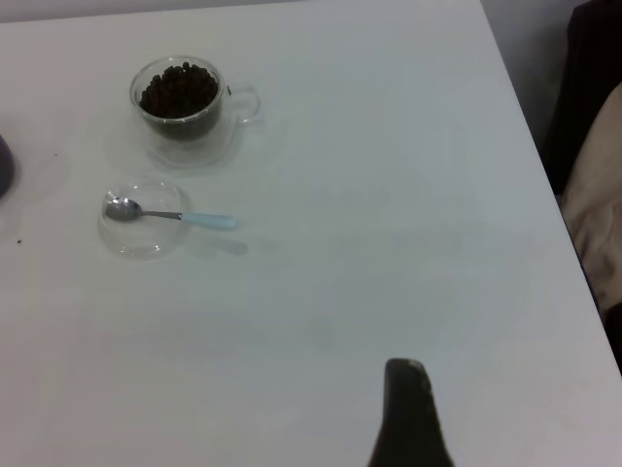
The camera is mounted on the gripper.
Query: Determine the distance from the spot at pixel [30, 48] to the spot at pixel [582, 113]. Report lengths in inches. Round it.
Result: 28 in
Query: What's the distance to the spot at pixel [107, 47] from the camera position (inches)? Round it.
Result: 28 in
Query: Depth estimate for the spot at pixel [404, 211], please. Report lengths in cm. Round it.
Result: 57 cm
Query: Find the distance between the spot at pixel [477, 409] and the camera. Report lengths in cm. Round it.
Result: 47 cm
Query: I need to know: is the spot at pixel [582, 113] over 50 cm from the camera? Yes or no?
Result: yes
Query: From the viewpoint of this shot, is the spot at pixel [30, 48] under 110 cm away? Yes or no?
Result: yes
